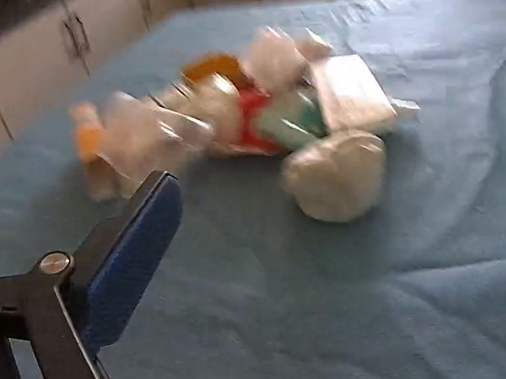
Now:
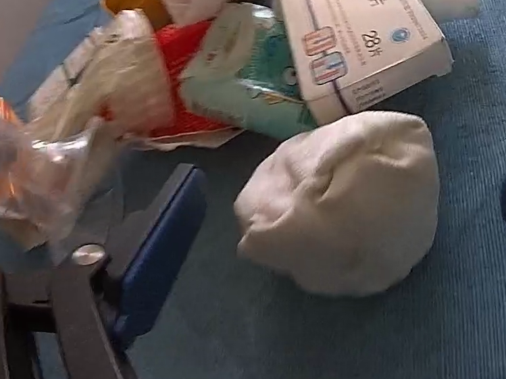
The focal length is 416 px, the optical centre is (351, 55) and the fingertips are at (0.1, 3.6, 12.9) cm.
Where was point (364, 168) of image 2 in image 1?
[356, 147]
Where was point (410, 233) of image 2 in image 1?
[369, 185]
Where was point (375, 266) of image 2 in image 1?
[351, 197]
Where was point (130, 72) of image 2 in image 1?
[222, 106]
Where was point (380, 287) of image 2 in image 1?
[348, 215]
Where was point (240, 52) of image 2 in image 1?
[291, 111]
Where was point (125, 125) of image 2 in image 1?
[209, 134]
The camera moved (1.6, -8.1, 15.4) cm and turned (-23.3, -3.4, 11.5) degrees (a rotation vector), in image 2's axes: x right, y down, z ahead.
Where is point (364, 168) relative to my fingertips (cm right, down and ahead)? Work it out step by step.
Same point in image 1: (356, 147)
Lens distortion: small
Without the rotation = (356, 147) rotated by (23.3, 3.4, -11.5) degrees = (382, -29)
Shift in y = -29 − 168 = -197 px
Pixels from centre = -29 − 55 = -84 px
Depth = (focal length × move down − pixels from centre × move ahead) ÷ shift = (416 × (-8.1) − (-84) × 15.4) ÷ (-197) = (-3369.6 − (-1293.6)) ÷ (-197) = -2076 ÷ (-197) = 10.5 cm
Right of the camera = (x − centre x) × depth ÷ focal length = (364 − 351) × 10.5 ÷ 416 = 0.3 cm
Down from the camera = (y − centre y) × depth ÷ focal length = (168 − 55) × 10.5 ÷ 416 = 2.9 cm
Offset = (right, down, depth) − fingertips = (0.3, 2.9, 10.5) − (0.1, 3.6, 12.9) = (0.2, -0.7, -2.4) cm
Between the fingers? maybe
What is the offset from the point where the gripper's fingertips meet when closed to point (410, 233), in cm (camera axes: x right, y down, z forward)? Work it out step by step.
Same point in image 1: (369, 185)
Lens distortion: significant, but it mostly cancels in the depth
Without the rotation = (369, 185) rotated by (23.3, 3.4, -11.5) degrees = (401, 5)
Shift in y = 5 − 233 = -228 px
Pixels from centre = 5 − 55 = -50 px
Depth = (focal length × move down − pixels from centre × move ahead) ÷ shift = (416 × (-8.1) − (-50) × 15.4) ÷ (-228) = (-3369.6 − (-770)) ÷ (-228) = -2599.6 ÷ (-228) = 11.4 cm
Right of the camera ≈ 1.7 cm
Down from the camera ≈ 5.3 cm
Offset = (right, down, depth) − fingertips = (1.7, 5.3, 11.4) − (0.1, 3.6, 12.9) = (1.6, 1.7, -1.5) cm
Between the fingers? maybe
